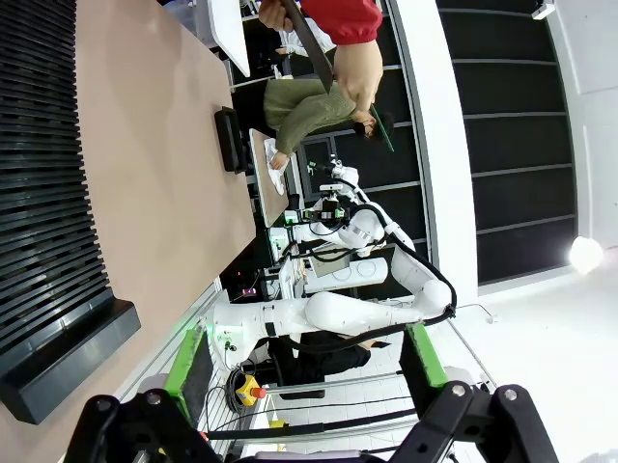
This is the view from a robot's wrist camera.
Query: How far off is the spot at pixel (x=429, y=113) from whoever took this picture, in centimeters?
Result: ~445.6 cm
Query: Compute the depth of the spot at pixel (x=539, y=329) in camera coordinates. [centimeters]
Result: ~380.1 cm
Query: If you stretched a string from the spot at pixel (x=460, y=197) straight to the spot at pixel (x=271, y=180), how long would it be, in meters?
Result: ~3.369 m
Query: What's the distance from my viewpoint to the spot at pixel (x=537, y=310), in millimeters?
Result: ~4242 mm
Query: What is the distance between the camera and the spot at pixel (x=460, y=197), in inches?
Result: ~185.7 in
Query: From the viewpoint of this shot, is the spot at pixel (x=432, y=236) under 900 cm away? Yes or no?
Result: yes
